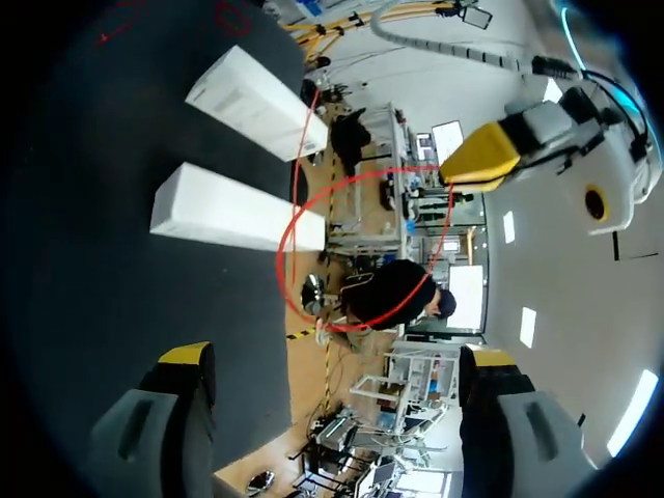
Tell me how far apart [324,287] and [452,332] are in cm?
465.3

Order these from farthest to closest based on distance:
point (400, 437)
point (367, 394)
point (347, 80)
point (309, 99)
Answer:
point (367, 394)
point (347, 80)
point (400, 437)
point (309, 99)

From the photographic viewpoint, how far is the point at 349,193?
2578 millimetres

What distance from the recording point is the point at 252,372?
361 mm

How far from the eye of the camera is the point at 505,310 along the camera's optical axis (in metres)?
3.526

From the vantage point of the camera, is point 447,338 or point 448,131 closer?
point 448,131

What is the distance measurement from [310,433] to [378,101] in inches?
164.94

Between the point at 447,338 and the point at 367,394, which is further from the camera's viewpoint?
the point at 447,338

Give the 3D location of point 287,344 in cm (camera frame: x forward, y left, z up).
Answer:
(157.1, 38.6, -70.8)

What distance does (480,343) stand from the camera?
407.1cm

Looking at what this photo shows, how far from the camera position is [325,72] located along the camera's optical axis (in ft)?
6.438

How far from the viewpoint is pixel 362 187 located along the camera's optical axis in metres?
3.001

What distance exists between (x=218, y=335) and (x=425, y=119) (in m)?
3.728

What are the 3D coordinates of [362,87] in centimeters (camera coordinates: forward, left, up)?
(223.9, -32.7, 216.7)

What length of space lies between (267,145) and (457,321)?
6.846ft

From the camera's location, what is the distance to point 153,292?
0.215m

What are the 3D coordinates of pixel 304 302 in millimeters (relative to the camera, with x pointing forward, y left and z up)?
(1776, 274, -403)

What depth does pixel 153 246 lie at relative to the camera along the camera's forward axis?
0.218 meters

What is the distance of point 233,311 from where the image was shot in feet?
1.121

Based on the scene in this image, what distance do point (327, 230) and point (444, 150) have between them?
157.5 centimetres

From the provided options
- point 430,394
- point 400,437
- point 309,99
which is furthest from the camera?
point 430,394

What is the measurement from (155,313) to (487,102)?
380.2 cm

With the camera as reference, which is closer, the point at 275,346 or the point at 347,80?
the point at 275,346
